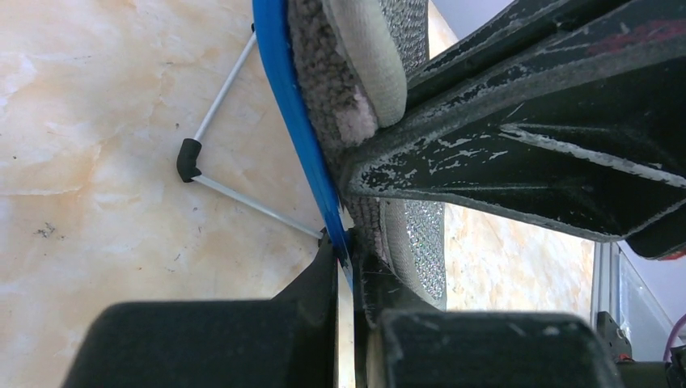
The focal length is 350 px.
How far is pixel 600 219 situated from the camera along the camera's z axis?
0.09 metres

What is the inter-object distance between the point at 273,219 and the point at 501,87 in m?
0.19

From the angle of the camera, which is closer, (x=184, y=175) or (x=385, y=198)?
(x=385, y=198)

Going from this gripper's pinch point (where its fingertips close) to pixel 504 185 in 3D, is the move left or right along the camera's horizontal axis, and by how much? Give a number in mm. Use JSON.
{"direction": "right", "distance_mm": 41}

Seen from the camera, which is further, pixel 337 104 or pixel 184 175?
pixel 184 175

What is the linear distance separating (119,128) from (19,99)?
1.66 inches

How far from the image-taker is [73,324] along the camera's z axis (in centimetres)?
15.2

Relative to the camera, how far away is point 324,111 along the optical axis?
0.247 feet

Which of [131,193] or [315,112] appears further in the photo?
[131,193]

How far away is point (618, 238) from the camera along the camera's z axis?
94mm

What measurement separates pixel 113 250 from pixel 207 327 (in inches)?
6.82

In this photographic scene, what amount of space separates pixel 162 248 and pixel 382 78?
0.543 feet

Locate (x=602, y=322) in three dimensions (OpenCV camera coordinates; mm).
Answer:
(345, 175, 470)

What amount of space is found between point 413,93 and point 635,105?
47 mm

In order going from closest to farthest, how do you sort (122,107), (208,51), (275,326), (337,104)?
1. (275,326)
2. (337,104)
3. (122,107)
4. (208,51)

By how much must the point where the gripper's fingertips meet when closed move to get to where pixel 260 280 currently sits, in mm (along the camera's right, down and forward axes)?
(-54, 33, 62)

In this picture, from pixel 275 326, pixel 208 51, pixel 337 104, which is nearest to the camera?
pixel 275 326

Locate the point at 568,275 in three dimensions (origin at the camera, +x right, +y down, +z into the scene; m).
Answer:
(0.302, 0.112, 0.476)

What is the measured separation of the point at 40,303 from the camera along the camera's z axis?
148 mm

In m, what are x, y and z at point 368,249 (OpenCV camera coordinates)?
(0.006, 0.017, 0.110)

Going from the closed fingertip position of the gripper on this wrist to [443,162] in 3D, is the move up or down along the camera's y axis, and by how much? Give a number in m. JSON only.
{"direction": "up", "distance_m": 0.026}

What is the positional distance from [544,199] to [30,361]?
0.20m

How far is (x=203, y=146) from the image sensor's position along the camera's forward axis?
8.60 inches

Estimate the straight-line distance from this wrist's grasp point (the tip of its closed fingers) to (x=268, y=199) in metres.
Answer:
0.10

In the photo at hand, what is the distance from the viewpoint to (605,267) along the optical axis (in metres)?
0.56

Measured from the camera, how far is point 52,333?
0.482 feet

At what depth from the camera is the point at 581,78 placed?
62 millimetres
